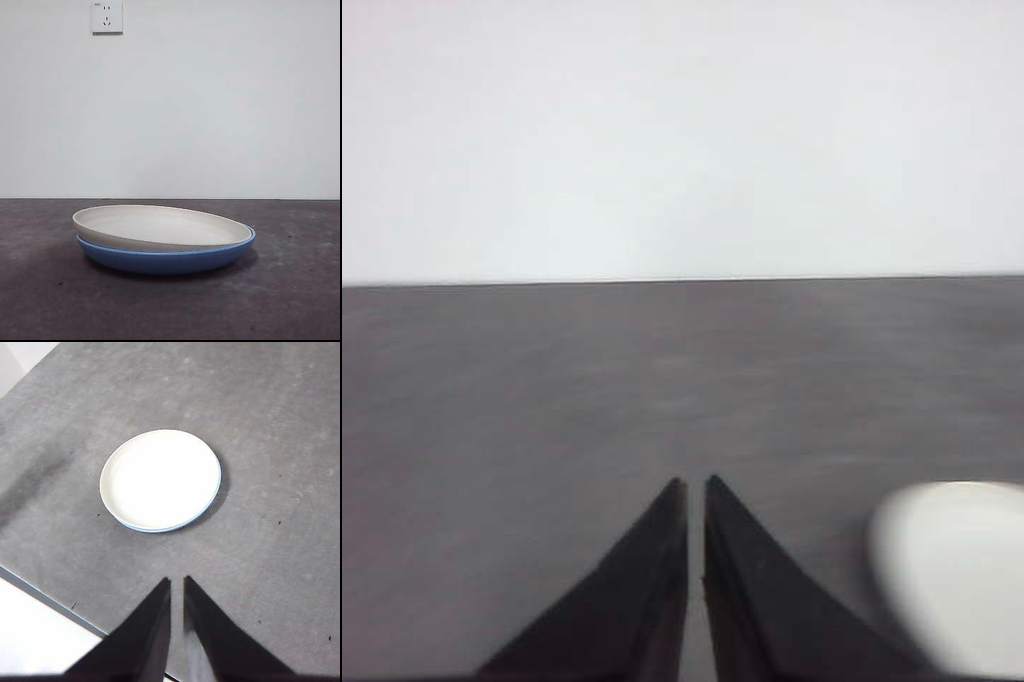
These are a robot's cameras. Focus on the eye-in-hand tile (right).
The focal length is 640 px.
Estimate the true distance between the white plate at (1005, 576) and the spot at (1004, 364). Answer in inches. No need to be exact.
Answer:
Close to 13 in.
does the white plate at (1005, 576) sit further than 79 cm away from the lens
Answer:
no
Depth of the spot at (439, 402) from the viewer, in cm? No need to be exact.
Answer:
The depth is 54 cm.
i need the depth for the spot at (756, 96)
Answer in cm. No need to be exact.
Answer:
71 cm, roughly.
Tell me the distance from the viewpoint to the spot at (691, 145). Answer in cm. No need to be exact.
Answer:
I'd estimate 72 cm.
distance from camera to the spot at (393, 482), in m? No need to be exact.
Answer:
Close to 0.45 m.
